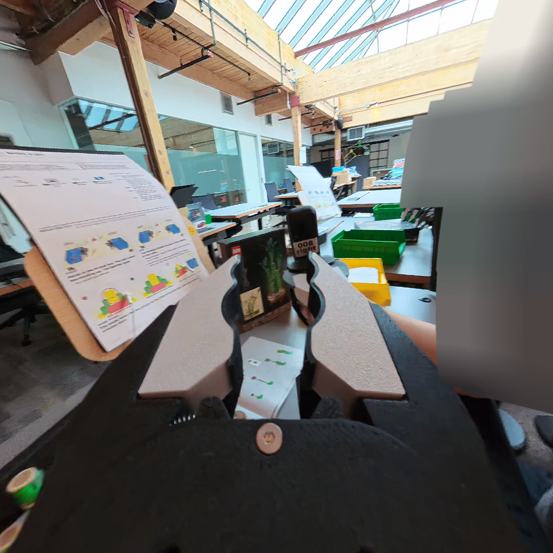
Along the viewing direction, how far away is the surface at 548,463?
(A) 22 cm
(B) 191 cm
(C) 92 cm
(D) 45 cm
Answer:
C
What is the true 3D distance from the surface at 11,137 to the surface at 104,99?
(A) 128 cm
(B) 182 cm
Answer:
A
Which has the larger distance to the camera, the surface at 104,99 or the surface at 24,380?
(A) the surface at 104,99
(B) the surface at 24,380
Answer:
A
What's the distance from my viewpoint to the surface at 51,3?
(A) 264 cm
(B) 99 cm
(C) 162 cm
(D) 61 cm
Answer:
A
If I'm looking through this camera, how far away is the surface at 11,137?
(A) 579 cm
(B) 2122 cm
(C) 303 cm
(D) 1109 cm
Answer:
C
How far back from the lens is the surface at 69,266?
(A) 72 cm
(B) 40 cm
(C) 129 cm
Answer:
B
